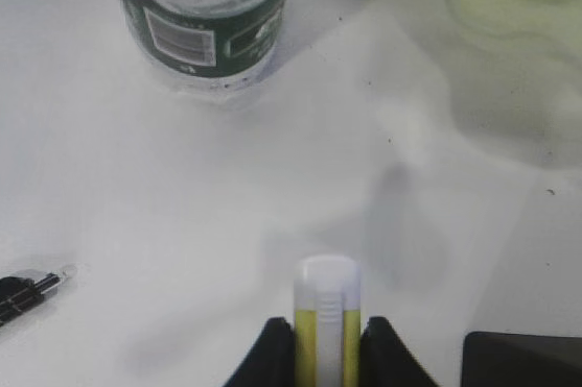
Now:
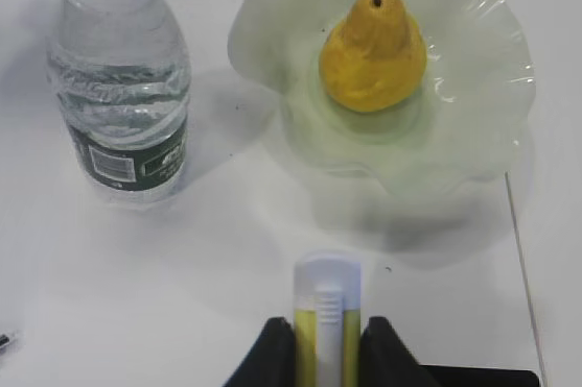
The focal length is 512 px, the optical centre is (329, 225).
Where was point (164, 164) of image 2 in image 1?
[258, 38]
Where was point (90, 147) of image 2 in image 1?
[147, 11]
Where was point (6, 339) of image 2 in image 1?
[56, 278]
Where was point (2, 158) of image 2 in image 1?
[26, 18]
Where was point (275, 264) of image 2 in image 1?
[400, 183]
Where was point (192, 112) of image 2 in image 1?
out of view
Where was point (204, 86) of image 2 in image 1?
out of view
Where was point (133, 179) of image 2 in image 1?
[212, 63]
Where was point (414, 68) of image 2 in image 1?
out of view
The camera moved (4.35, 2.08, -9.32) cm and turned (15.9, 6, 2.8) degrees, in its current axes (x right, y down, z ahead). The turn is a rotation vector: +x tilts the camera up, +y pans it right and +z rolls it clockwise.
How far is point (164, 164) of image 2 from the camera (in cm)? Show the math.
Same point in image 1: (258, 38)
Lens distortion: small
Corrected for the turn = (258, 38) rotated by (-15.9, -6, -2.8) degrees = (202, 190)
Disparity in x = 202 - 164 = 38 px
Pixels from centre = 202 - 329 = -127 px
Depth = (focal length * move right - pixels from centre * move ahead) / disparity = (512 * 4.35 - (-127) * (-9.32)) / 38 = (2227.2 - 1183.64) / 38 = 1043.56 / 38 = 27.5 cm
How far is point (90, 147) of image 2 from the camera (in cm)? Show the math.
Same point in image 1: (147, 11)
Lens distortion: small
Corrected for the turn = (147, 11) rotated by (-15.9, -6, -2.8) degrees = (93, 169)
Disparity in y = 169 - 147 = 22 px
Pixels from centre = 169 - 225 = -56 px
Depth = (focal length * move down - pixels from centre * move ahead) / disparity = (512 * 2.08 - (-56) * (-9.32)) / 22 = (1064.96 - 521.92) / 22 = 543.04 / 22 = 24.7 cm
